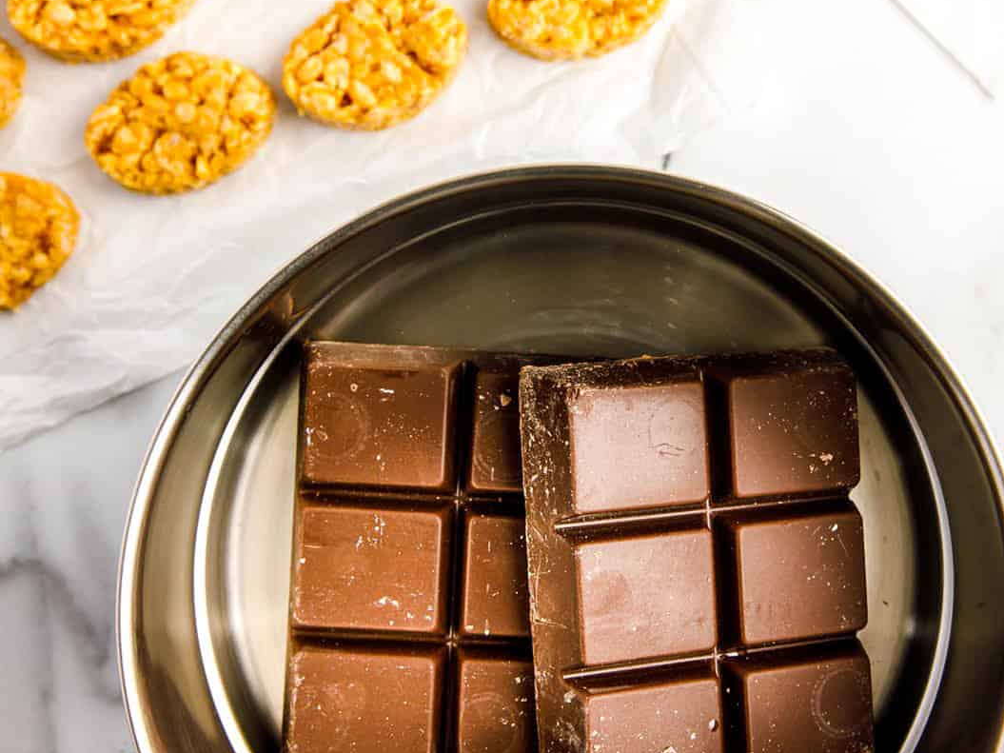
Q1. Looking at this picture, how long is the puffed rice cereal treat @ column 180, row 124?
1: 1.0 inches
2: 2.0 inches
A1. 2

Q2. Can you tell how far the scored chocolate square @ column 696, row 576 is from the camera?
1: 8.8 inches
2: 38.9 inches
3: 18.5 inches
4: 81.9 inches
A2. 3

Q3. Tell me the distance between the camera and the puffed rice cereal treat @ column 180, row 124.
1: 95.8 inches
2: 43.7 inches
3: 20.0 inches
A3. 3

